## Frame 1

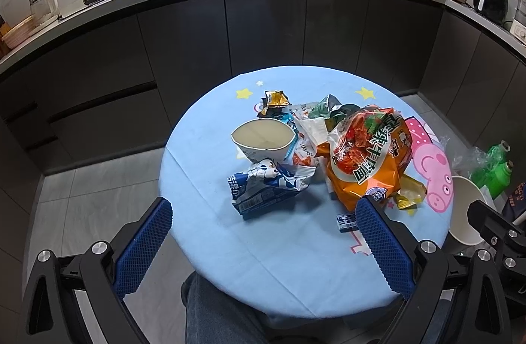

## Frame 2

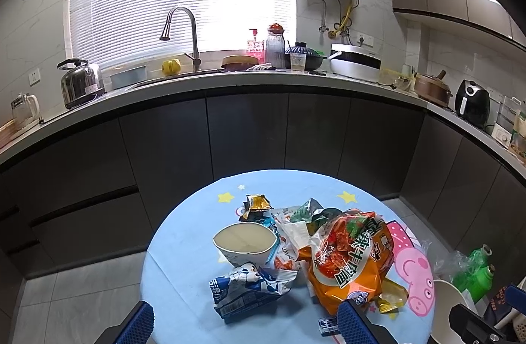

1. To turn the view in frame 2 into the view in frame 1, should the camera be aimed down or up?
down
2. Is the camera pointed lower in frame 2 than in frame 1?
no
